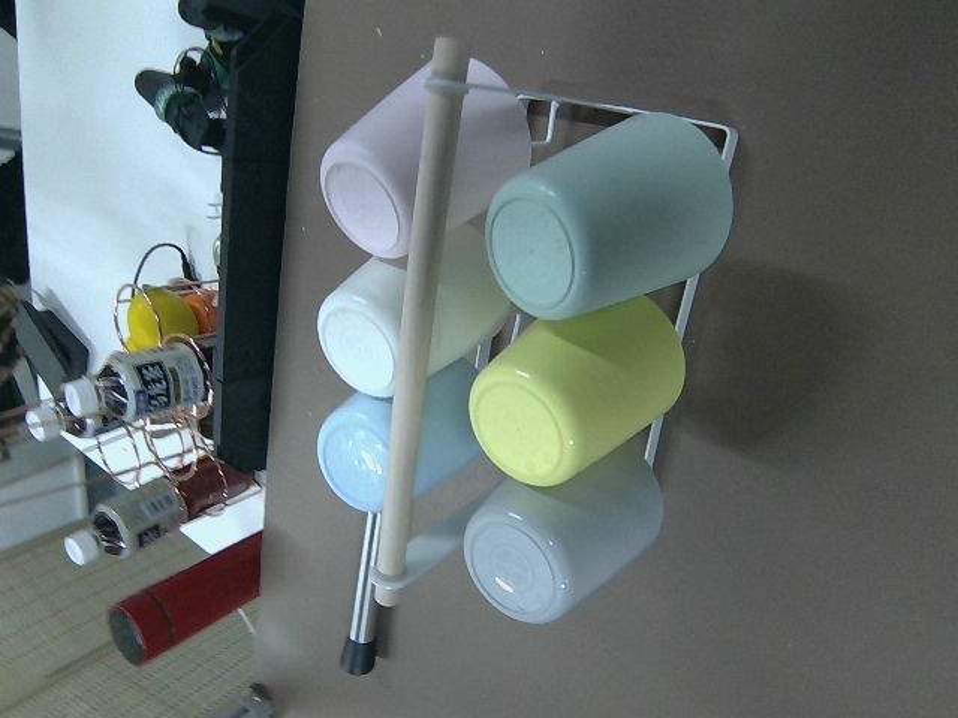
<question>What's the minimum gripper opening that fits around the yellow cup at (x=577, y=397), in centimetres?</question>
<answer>6.2 centimetres</answer>
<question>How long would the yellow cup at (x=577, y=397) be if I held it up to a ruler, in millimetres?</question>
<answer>98 millimetres</answer>
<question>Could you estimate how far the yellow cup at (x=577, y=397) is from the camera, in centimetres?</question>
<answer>27.2 centimetres</answer>
